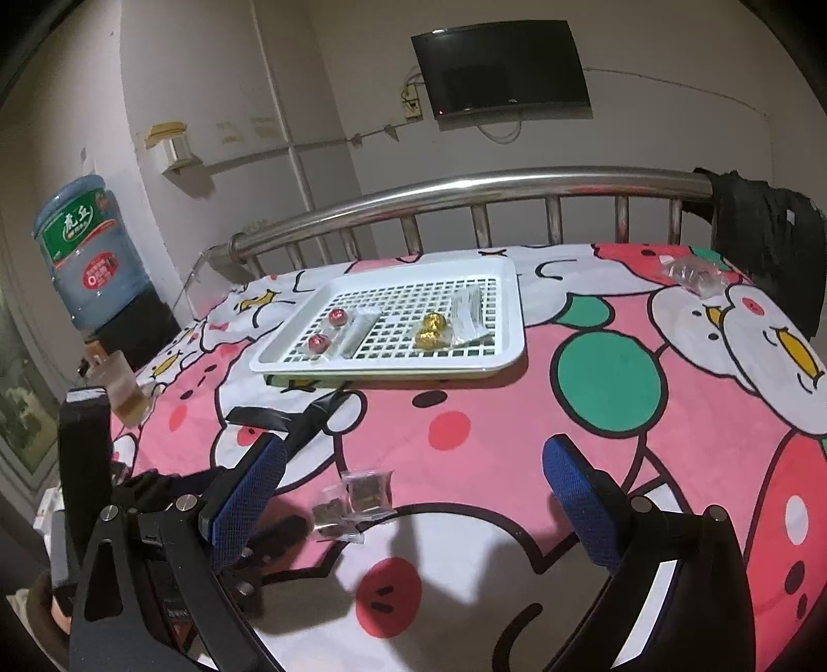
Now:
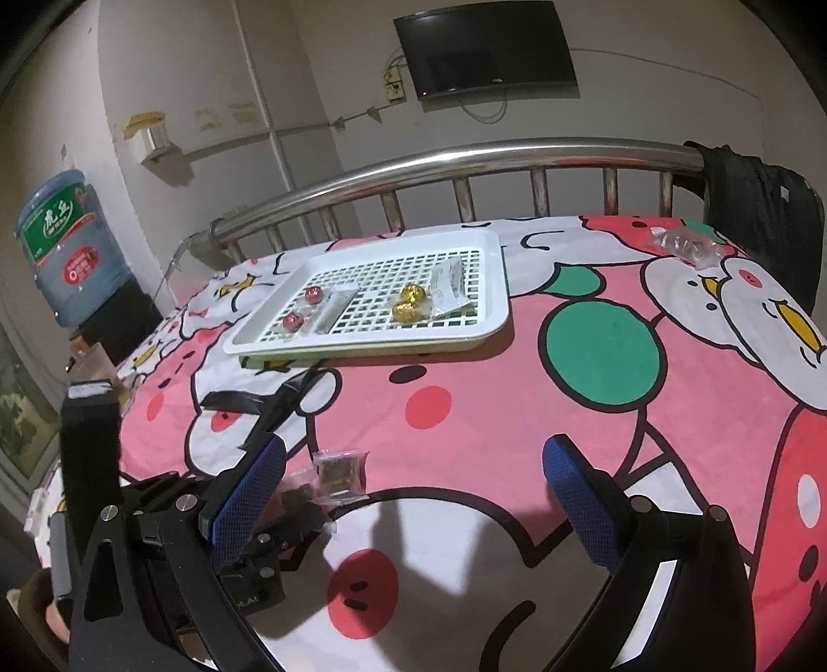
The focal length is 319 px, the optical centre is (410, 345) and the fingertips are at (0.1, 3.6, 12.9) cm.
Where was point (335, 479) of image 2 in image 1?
[365, 496]
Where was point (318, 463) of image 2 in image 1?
[347, 481]
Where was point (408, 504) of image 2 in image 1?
[426, 518]
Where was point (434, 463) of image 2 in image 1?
[455, 482]
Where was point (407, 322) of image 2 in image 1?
[429, 349]
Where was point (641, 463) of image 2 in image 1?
[639, 485]
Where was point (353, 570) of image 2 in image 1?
[380, 577]
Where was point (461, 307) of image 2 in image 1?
[480, 337]
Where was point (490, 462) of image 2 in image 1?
[504, 481]
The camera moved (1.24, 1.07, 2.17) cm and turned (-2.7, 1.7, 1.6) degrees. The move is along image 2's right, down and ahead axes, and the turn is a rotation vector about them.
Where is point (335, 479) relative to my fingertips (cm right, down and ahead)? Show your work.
Same point in image 1: (365, 496)
Lens distortion: too large to triangulate
Depth ≈ 18.9 cm
Right of the camera ≈ -4.9 cm
Down from the camera ≈ 8.6 cm
Offset = (right, down, depth) - fingertips = (-4.9, 8.6, 18.9) - (0.1, 3.6, 12.9) = (-5.0, 5.0, 6.0) cm
Between the fingers? no
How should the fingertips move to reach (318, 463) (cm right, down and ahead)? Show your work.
Same point in image 1: (347, 481)
Lens distortion: too large to triangulate
Depth ≈ 20.5 cm
Right of the camera ≈ -6.4 cm
Down from the camera ≈ 8.2 cm
Offset = (right, down, depth) - fingertips = (-6.4, 8.2, 20.5) - (0.1, 3.6, 12.9) = (-6.5, 4.6, 7.6) cm
Between the fingers? no
